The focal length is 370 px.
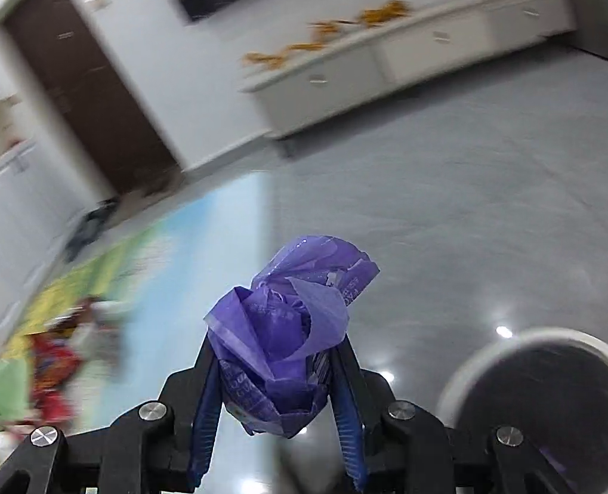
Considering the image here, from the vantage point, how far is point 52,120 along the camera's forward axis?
7.541 ft

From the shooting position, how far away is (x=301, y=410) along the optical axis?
97 mm

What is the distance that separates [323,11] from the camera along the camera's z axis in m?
1.610

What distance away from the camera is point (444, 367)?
680 mm

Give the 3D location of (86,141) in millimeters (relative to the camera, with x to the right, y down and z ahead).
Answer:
(-1776, -881, 2557)

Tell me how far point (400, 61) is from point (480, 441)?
178.1cm

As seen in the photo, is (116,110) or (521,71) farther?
(116,110)

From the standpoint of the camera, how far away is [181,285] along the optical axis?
0.405 metres

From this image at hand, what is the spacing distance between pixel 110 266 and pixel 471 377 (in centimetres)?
55.8

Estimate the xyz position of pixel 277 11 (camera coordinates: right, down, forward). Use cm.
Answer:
(-11.2, -120.4, 159.7)

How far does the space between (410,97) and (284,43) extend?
0.712m

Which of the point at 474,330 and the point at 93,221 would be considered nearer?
the point at 474,330

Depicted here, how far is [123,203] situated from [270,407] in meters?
2.936

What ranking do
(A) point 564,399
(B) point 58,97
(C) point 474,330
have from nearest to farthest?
(A) point 564,399, (C) point 474,330, (B) point 58,97

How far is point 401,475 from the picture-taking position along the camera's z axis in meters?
0.062

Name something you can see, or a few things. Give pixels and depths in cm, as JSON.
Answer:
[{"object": "long white cabinet", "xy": [407, 55], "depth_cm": 151.7}, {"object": "dark door", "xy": [91, 73], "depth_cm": 222.0}]

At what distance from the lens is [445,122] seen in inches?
55.86

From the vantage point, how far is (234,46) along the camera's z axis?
1707 mm
